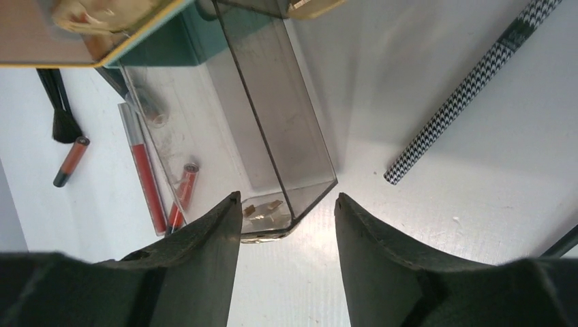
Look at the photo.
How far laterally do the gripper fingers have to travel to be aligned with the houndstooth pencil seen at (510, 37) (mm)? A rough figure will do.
Right 98 millimetres.
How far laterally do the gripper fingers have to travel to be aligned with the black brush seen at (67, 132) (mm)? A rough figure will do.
Left 248 millimetres.
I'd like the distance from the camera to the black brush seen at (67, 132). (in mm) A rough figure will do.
~324 millimetres.
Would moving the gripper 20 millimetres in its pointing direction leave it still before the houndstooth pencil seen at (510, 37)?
Yes.
